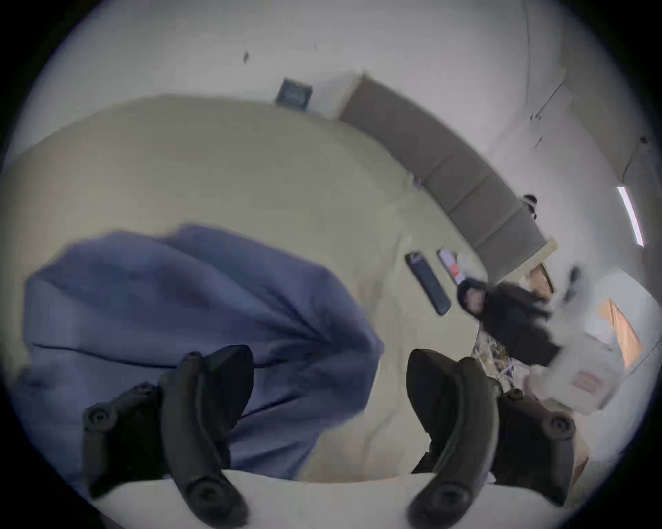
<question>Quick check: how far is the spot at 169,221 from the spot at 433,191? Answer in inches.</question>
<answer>31.4 inches</answer>
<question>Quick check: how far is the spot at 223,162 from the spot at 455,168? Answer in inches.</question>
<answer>29.3 inches</answer>
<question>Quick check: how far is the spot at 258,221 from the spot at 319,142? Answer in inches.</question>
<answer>15.8 inches</answer>
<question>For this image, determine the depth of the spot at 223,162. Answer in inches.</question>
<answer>10.4 inches</answer>
